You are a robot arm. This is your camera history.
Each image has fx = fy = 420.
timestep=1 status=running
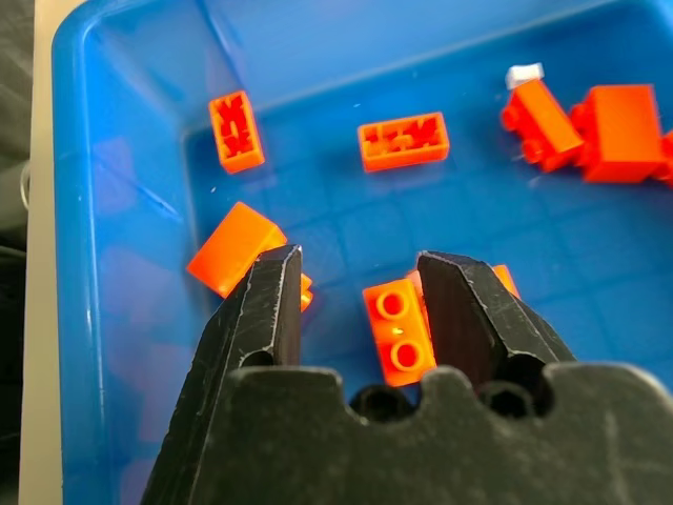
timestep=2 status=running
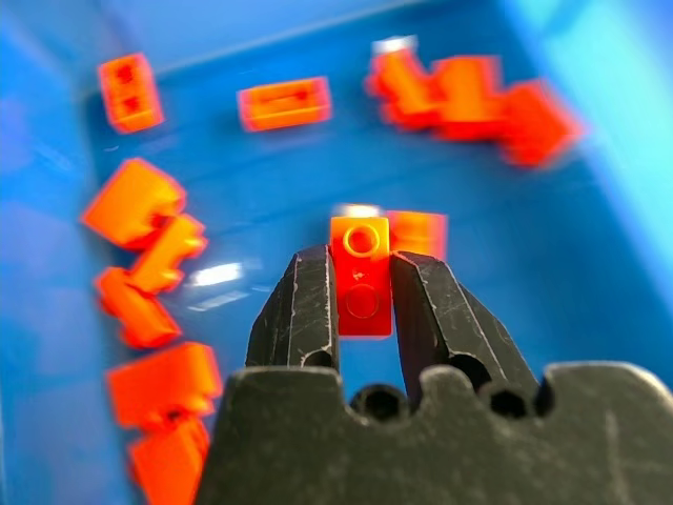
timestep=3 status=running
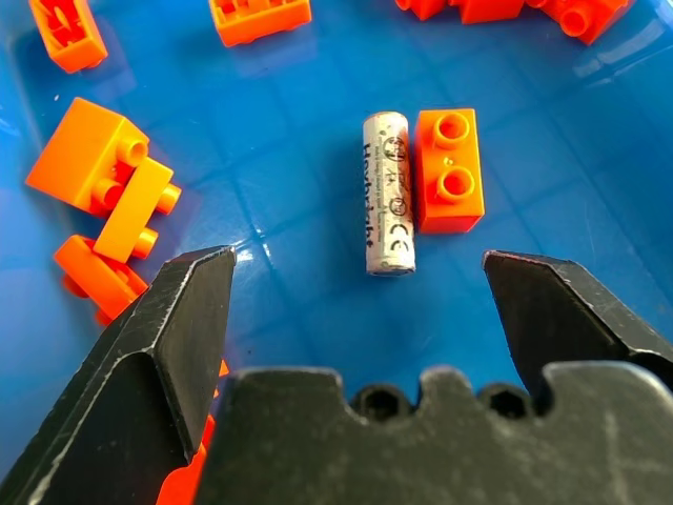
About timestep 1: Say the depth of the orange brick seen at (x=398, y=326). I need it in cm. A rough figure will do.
14 cm
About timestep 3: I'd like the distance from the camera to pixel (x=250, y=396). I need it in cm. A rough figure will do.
5 cm
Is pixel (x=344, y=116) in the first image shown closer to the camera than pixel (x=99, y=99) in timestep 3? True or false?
false
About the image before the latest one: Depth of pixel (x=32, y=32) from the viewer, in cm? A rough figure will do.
19 cm
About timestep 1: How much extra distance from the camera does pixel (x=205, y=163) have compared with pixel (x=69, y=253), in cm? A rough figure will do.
8 cm
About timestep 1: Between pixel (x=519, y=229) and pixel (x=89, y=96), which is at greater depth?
pixel (x=519, y=229)
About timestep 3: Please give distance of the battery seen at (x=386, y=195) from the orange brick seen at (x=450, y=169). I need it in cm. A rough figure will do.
2 cm
